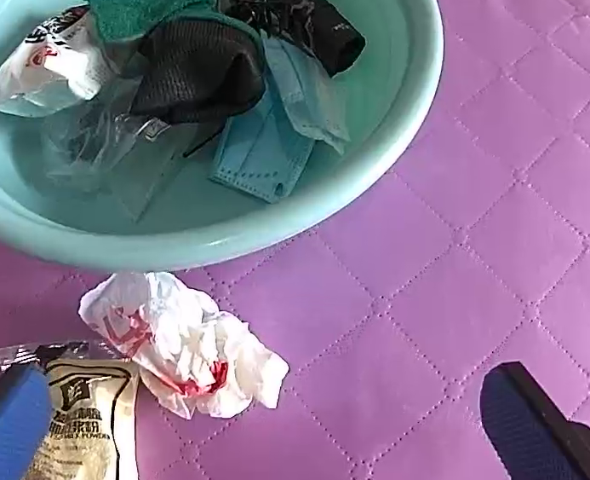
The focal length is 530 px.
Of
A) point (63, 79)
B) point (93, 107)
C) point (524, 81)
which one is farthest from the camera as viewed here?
point (524, 81)

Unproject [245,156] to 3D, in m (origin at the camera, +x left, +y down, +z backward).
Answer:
(0.027, -0.046, -0.285)

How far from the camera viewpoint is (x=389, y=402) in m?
0.25

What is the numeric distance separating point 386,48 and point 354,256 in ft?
0.36

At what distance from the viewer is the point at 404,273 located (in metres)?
0.28

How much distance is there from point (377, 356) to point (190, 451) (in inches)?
4.11

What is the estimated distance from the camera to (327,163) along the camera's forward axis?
287mm

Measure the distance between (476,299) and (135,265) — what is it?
17.9 cm

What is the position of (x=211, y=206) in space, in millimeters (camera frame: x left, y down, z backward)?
(46, -18, -286)

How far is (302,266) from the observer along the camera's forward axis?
0.912 ft

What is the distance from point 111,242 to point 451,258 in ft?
0.59

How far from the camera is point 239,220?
0.18m

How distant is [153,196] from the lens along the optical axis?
0.29 m

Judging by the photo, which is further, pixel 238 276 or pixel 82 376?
pixel 238 276

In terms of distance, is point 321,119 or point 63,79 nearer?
point 63,79

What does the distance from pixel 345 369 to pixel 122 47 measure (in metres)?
0.20

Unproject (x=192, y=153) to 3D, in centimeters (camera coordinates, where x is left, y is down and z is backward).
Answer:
(6.0, -5.1, -30.0)

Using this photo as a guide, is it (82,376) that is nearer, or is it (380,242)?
(82,376)

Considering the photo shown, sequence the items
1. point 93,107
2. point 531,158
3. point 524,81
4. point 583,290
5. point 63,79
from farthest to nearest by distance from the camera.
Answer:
1. point 524,81
2. point 531,158
3. point 583,290
4. point 93,107
5. point 63,79

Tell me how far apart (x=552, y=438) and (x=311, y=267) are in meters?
0.20

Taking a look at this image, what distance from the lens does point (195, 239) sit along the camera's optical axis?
17.8 cm

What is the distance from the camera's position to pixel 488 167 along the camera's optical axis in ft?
0.98

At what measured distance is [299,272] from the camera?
27.7 cm
